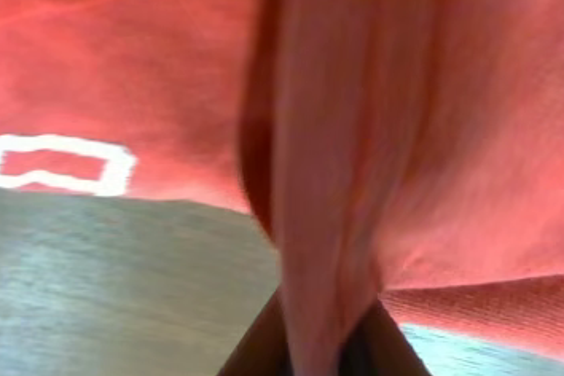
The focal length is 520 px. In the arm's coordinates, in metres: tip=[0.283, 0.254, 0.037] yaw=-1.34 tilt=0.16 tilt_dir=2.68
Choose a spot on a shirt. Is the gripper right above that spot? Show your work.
Shirt: pixel (327, 152)
Where the gripper would land: (334, 206)
Gap right in the image ≈ -0.002 m
Gap up in the image ≈ 0.013 m
Image right, in the arm's axes = (cos(yaw), sin(yaw)) = (cos(-1.34), sin(-1.34)) = (0.229, -0.973)
Image up, in the arm's axes = (-sin(yaw), cos(yaw)) = (0.973, 0.229)
Move = gap right · image right + gap up · image up = -0.002 · (0.229, -0.973) + 0.013 · (0.973, 0.229) = (0.012, 0.005) m
Target = tip + move = (0.283, 0.254) + (0.012, 0.005) = (0.295, 0.259) m
Distance to move = √(0.012² + 0.005²) = 0.013 m
Lined up (within 0.02 m)? 0.013 < 0.02, so yes
